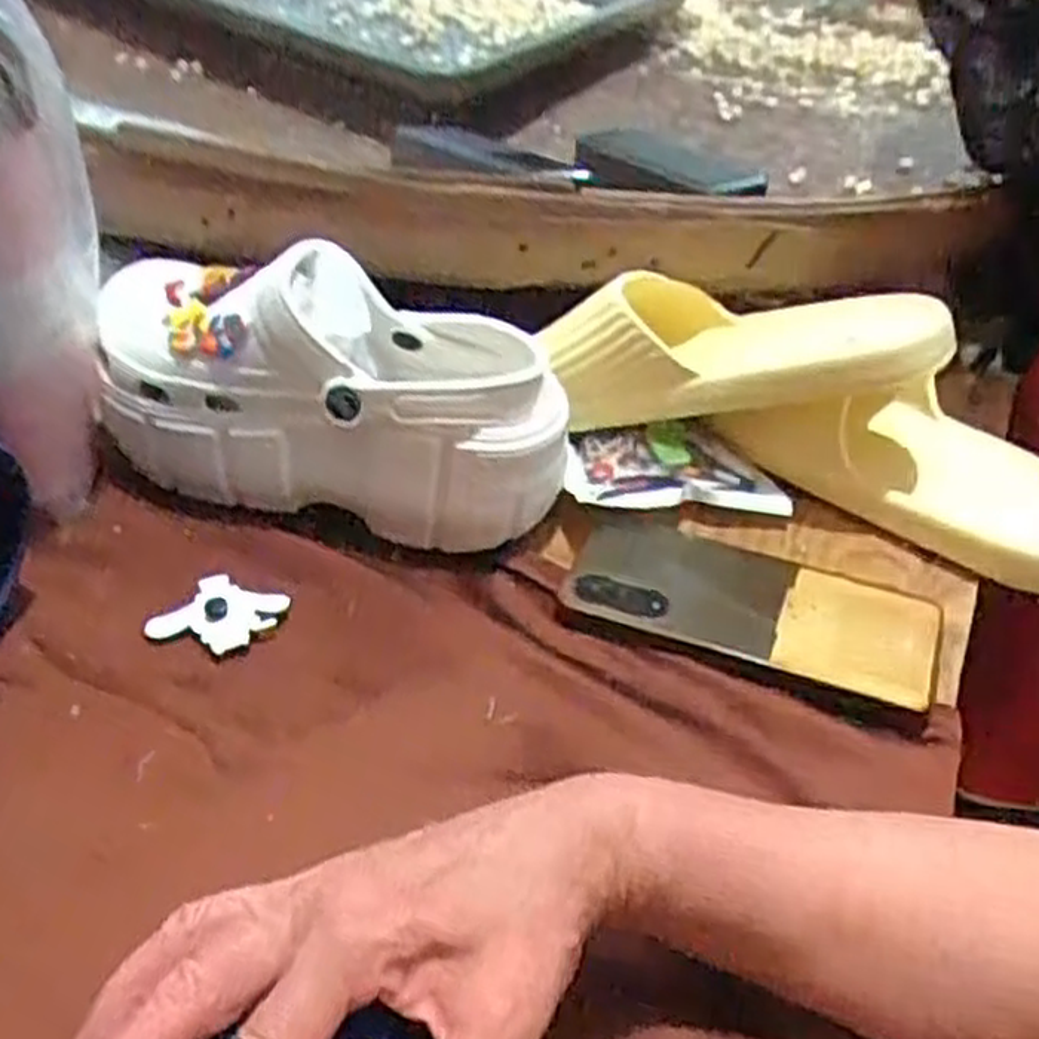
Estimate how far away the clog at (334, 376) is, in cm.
51.9
